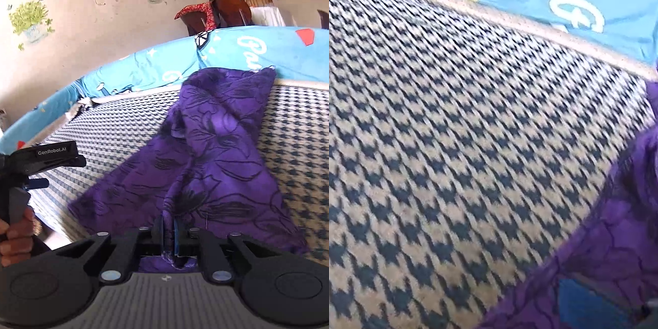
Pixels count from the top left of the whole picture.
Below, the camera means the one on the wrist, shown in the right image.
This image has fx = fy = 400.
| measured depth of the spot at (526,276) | 23.1 centimetres |
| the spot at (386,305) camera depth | 19.6 centimetres |
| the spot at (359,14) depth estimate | 47.5 centimetres |
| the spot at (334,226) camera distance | 22.8 centimetres |
